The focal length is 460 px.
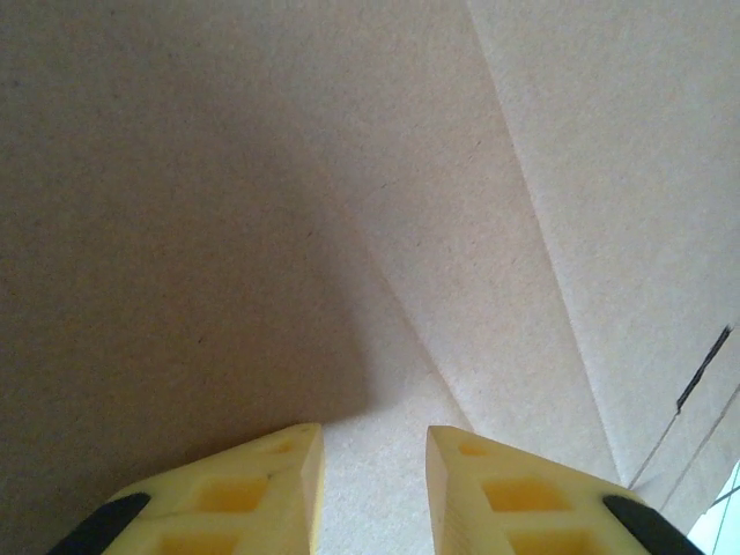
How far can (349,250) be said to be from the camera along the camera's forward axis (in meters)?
0.096

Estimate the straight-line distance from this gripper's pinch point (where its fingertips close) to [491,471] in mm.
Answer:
29

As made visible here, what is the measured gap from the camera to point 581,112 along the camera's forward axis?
0.441 ft

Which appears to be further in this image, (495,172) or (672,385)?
(672,385)

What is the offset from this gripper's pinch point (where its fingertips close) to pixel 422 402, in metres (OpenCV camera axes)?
(0.013, -0.002, 0.027)

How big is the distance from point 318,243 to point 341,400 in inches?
1.44

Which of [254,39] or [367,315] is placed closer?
[254,39]

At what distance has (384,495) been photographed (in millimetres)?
118

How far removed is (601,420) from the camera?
184 millimetres

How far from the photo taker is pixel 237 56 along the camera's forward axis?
3.04 inches

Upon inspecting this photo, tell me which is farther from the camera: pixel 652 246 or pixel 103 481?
pixel 652 246

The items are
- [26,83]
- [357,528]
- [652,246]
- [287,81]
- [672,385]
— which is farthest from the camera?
[672,385]

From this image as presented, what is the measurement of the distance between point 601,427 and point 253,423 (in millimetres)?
155

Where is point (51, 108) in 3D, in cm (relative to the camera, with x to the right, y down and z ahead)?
(-4.5, -2.5, 6.5)

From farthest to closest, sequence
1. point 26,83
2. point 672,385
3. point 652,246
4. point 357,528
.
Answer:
1. point 672,385
2. point 652,246
3. point 357,528
4. point 26,83

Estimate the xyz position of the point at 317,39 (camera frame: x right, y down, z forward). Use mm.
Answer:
(-9, -45, 85)

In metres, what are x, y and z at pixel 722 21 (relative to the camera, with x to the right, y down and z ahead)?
(0.133, -0.097, 0.171)

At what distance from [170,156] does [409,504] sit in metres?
0.108

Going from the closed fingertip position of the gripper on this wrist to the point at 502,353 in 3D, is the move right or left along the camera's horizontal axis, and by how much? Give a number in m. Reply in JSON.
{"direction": "right", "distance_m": 0.039}

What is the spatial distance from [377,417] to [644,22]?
14.7 cm

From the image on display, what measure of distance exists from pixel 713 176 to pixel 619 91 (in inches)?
3.54

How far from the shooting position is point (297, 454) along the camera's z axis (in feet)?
0.252

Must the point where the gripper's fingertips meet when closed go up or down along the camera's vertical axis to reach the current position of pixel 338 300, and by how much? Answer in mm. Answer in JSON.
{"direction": "up", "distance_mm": 30}

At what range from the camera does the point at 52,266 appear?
66 millimetres

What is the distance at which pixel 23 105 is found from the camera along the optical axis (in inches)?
2.47

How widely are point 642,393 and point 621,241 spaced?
8.2 centimetres

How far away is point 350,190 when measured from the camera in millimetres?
95
